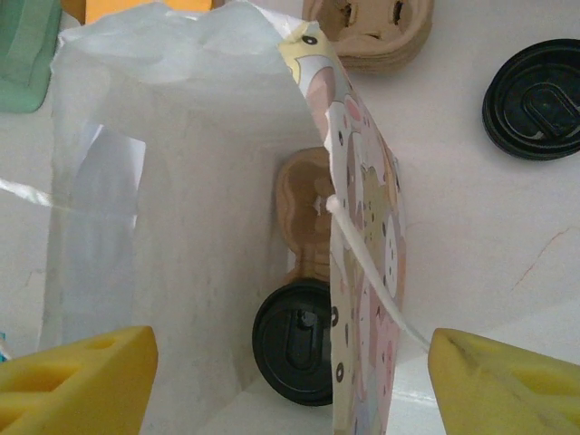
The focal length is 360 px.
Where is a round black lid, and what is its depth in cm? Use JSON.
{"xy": [532, 95], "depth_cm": 29.1}
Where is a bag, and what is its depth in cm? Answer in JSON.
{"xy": [182, 109], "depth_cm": 21.6}
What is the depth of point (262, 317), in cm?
26.5
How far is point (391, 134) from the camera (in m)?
0.355
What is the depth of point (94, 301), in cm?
16.4
